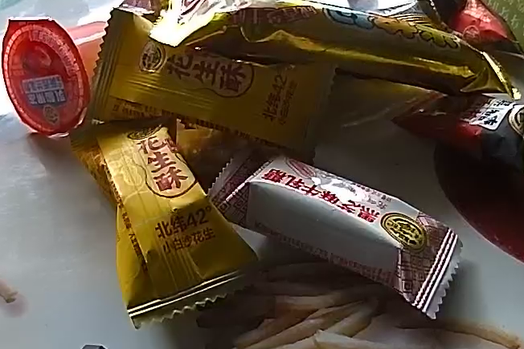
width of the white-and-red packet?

roughly 0.9 inches

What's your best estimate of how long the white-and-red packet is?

roughly 2.8 inches

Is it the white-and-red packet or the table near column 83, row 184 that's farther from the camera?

the table

